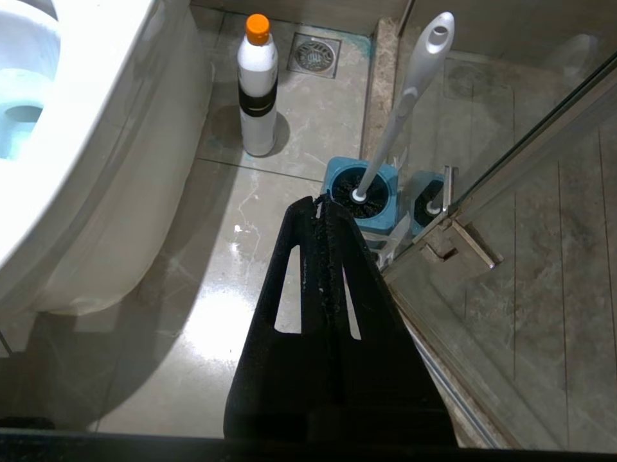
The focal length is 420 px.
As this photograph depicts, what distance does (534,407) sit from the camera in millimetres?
668

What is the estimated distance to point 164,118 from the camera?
1.925 ft

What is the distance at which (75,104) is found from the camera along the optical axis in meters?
0.327

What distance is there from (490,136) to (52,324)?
0.668 meters

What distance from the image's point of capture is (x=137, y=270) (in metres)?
0.641

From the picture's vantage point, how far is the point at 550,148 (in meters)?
0.286

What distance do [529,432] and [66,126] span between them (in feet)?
2.441

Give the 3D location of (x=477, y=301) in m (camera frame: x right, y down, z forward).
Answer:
(0.274, 0.115, 0.703)

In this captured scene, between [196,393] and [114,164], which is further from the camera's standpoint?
[196,393]

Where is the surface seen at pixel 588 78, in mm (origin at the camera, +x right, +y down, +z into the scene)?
(156, -86, 245)

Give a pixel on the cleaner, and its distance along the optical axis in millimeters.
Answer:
[257,86], 594 millimeters

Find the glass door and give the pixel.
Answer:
[570, 192]

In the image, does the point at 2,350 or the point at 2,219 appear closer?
the point at 2,219

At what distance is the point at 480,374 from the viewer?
2.220ft

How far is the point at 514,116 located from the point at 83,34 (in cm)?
36.5

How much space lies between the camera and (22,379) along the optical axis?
60.5cm

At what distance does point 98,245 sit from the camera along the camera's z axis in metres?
0.504

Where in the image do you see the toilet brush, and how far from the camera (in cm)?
(409, 96), 39.8 cm

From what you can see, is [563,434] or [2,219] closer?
[2,219]

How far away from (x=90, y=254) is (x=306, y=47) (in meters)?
0.619
